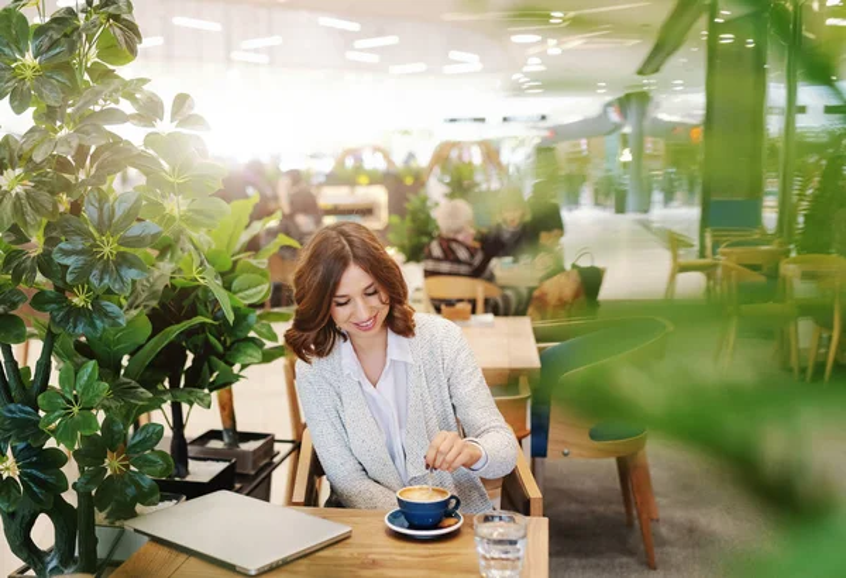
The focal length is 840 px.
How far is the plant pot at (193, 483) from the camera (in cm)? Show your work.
Edge pixels: (157, 483), (235, 467)
Physical span ≈ 21.8 cm
Span in the image = √((235 - 157)² + (483 - 467)²) = 80 px
Depth = focal length · physical span / span in the image = 840 · 21.8 / 80 = 228.9 cm
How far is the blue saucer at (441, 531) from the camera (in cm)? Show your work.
Edge pixels: (384, 522), (461, 526)
Physical span ≈ 15.2 cm
Span in the image = √((461 - 384)² + (526 - 522)²) = 77 px
Depth = focal length · physical span / span in the image = 840 · 15.2 / 77 = 165.8 cm
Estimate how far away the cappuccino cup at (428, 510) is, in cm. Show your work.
Edge pixels: (397, 504), (460, 504)
Physical span ≈ 12.5 cm
Span in the image = 460 - 397 = 63 px
Depth = focal length · physical span / span in the image = 840 · 12.5 / 63 = 166.7 cm
